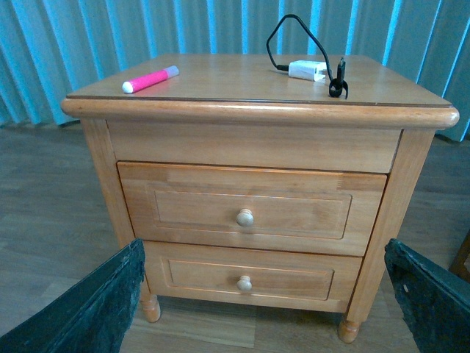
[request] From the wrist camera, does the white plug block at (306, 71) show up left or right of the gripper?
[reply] Right.
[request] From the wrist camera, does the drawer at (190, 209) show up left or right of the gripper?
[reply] Left.
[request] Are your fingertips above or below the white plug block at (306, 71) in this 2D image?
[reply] Below.
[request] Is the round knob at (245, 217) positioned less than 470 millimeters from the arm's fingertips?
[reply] Yes.
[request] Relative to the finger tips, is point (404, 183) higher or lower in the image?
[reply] Higher.
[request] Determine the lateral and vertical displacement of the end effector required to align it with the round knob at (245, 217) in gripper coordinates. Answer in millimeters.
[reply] Right: 5 millimeters, then down: 182 millimeters.
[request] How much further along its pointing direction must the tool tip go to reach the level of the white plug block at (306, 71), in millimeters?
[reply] 379 millimeters.
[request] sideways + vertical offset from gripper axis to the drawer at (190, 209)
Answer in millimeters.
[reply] Left: 76 millimeters, then down: 188 millimeters.
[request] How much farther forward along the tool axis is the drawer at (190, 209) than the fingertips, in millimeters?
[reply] 283 millimeters.
